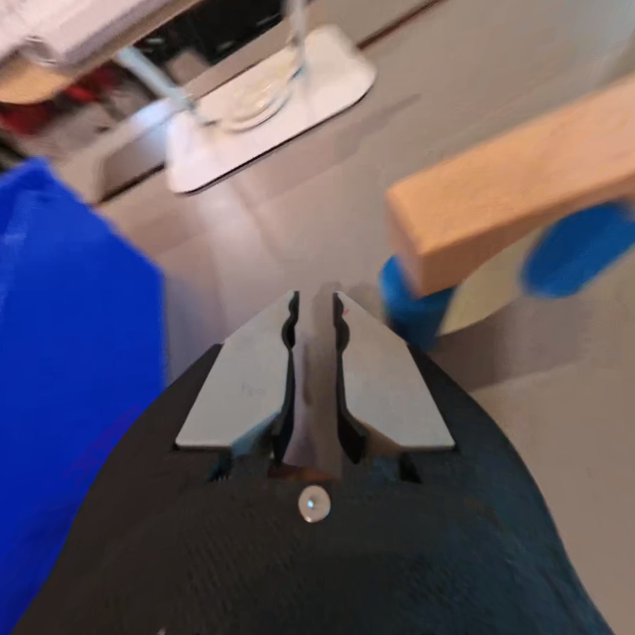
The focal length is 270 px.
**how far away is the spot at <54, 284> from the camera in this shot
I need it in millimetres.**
Looks like 129 mm.

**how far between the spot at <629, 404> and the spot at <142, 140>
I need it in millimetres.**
Looks like 524 mm.

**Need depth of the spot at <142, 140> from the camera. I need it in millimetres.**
Its depth is about 358 mm.

